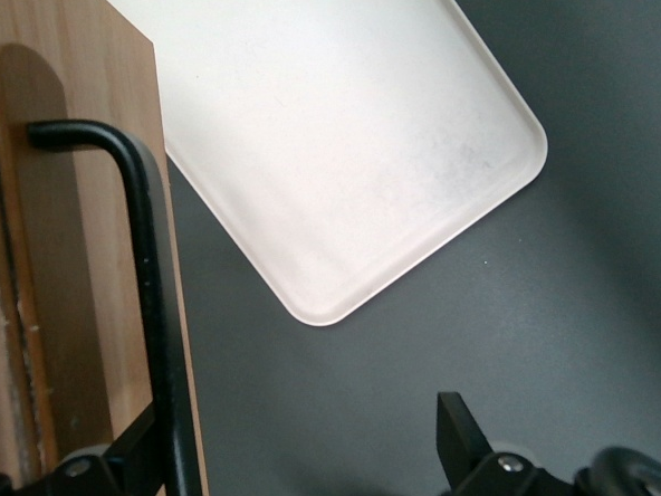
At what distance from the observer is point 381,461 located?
408mm

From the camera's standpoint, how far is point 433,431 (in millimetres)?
403

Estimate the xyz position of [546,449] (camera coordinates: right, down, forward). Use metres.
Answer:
(0.205, 0.191, 0.402)

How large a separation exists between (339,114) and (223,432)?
31.5cm

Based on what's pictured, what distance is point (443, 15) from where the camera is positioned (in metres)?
0.360

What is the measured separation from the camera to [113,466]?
10.5 centimetres

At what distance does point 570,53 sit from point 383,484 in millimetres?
424

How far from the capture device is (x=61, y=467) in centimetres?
9.6

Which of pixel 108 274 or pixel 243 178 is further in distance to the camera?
pixel 243 178

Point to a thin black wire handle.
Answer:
(150, 275)

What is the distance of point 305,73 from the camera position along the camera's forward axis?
1.212 feet

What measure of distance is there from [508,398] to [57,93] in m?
0.409

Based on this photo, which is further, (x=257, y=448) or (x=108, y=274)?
(x=257, y=448)

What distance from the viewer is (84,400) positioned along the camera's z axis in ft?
0.444

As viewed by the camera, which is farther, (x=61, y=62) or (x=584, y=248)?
(x=584, y=248)

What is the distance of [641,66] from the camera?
360 mm

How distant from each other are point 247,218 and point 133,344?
0.222 meters

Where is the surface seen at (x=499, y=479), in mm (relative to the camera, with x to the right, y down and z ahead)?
(36, 49, 89)
